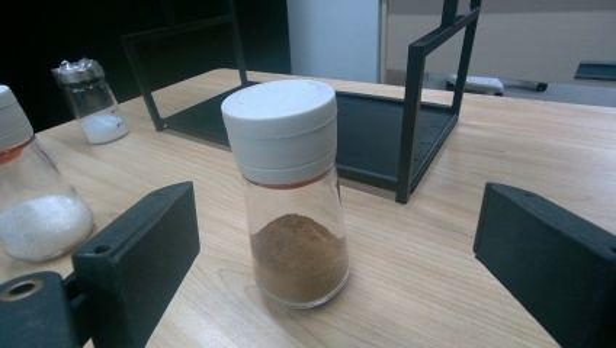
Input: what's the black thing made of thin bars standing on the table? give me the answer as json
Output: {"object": "black metal rack"}
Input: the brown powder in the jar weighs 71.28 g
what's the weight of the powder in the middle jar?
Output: 71.28 g
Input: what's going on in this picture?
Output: a gripper is open around a white-capped glass jar of brown powder on a wooden table, with other jars of white stuff and a black rack nearby.
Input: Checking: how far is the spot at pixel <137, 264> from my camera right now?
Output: I'd estimate 6.5 centimetres.
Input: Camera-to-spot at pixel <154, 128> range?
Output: The camera is 55.5 centimetres from the spot at pixel <154, 128>.
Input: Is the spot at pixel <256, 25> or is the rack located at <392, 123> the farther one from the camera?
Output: The more distant is the spot at pixel <256, 25>.
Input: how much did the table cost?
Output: can't tell from the photo
